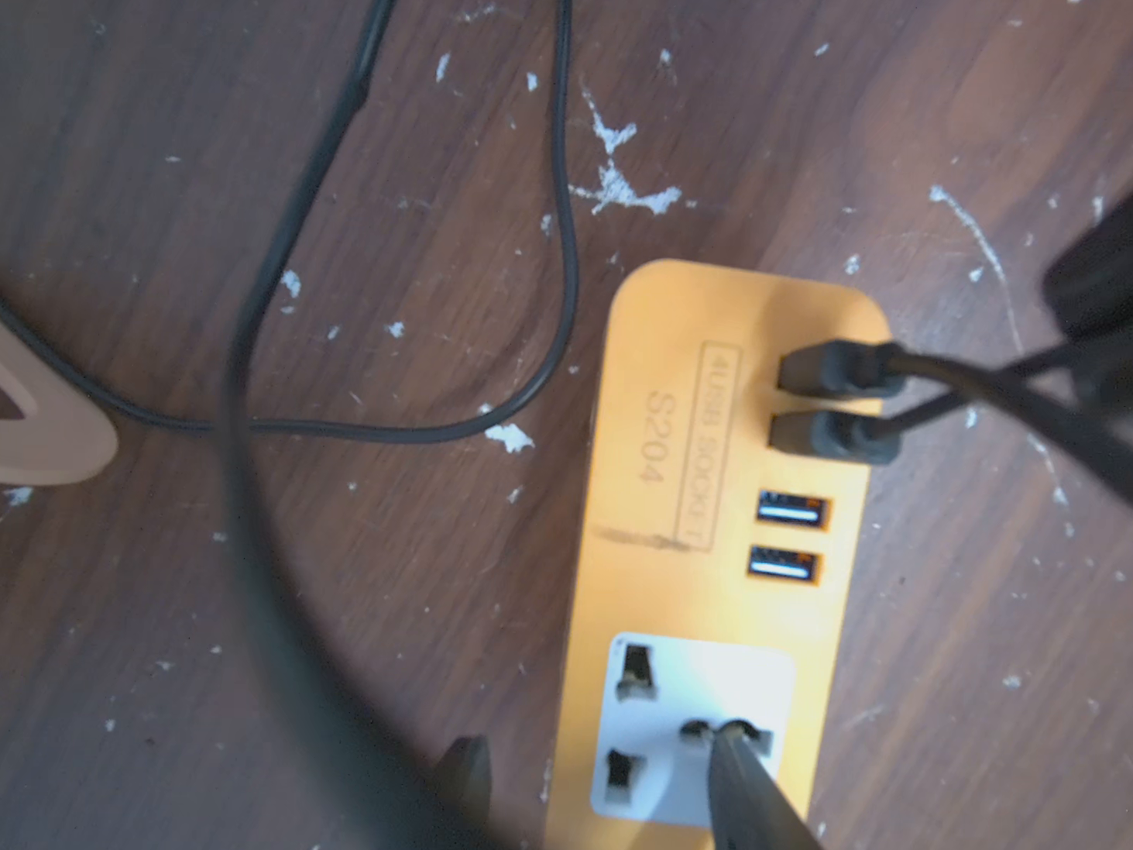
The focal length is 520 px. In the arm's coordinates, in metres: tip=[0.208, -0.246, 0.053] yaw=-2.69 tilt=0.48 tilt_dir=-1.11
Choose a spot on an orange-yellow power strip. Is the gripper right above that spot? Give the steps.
Orange-yellow power strip: at (719, 521)
Spot straight below the gripper: (593, 725)
Error right in the picture ~ 0.023 m
Error up in the picture ~ 0.036 m
Picture right, in the arm's axes = (cos(yaw), sin(yaw)) = (cos(-2.69), sin(-2.69)) = (-0.900, -0.436)
Picture up, in the arm's axes = (-sin(yaw), cos(yaw)) = (0.436, -0.900)
Move = error right * picture right + error up * picture up = 0.023 * (-0.900, -0.436) + 0.036 * (0.436, -0.900) = (-0.005, -0.042) m
New position = tip + move = (0.208, -0.246) + (-0.005, -0.042) = (0.203, -0.288) m
Length of the move = sqrt((-0.005)**2 + (-0.042)**2) = 0.042 m
Lined up (within 0.02 m)? 0.042 >= 0.02, so no
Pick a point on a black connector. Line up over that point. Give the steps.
Black connector: at (838, 369)
Spot straight below the gripper: (593, 725)
Error right in the picture ~ 0.039 m
Error up in the picture ~ 0.060 m
Picture right, in the arm's axes = (cos(yaw), sin(yaw)) = (cos(-2.69), sin(-2.69)) = (-0.900, -0.436)
Picture up, in the arm's axes = (-sin(yaw), cos(yaw)) = (0.436, -0.900)
Move = error right * picture right + error up * picture up = 0.039 * (-0.900, -0.436) + 0.060 * (0.436, -0.900) = (-0.009, -0.071) m
New position = tip + move = (0.208, -0.246) + (-0.009, -0.071) = (0.199, -0.317) m
Length of the move = sqrt((-0.009)**2 + (-0.071)**2) = 0.072 m
Lined up already (within 0.02 m)? 0.072 >= 0.02, so no
